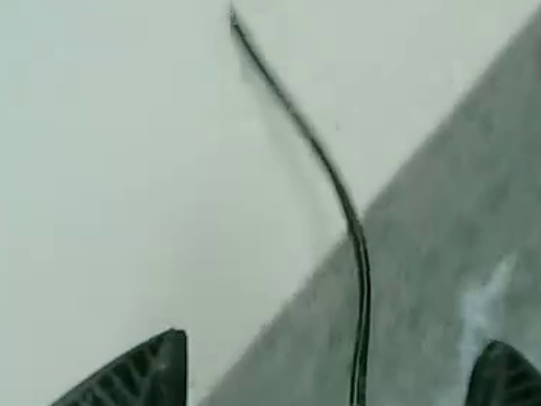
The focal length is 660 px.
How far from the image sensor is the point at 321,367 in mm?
250

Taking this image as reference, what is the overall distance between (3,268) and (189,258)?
0.218 feet

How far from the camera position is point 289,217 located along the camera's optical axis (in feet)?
0.832

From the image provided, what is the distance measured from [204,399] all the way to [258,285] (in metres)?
0.066

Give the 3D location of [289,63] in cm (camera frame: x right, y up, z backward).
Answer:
(0.6, 4.6, -22.2)

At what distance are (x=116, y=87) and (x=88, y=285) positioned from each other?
0.077 meters

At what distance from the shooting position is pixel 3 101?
0.197 meters

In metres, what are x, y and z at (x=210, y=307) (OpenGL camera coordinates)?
(-0.024, -0.042, -0.264)

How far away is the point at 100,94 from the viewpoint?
0.205 metres

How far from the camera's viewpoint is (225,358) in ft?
0.921

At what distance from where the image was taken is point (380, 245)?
0.258 m

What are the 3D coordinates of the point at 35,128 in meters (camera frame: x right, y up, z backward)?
(-0.073, 0.023, -0.204)

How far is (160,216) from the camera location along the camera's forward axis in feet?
0.772

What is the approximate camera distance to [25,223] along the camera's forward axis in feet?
0.722

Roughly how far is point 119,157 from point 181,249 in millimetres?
46

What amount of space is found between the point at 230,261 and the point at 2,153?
94 mm

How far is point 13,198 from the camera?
214 millimetres

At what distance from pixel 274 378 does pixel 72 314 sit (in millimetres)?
84
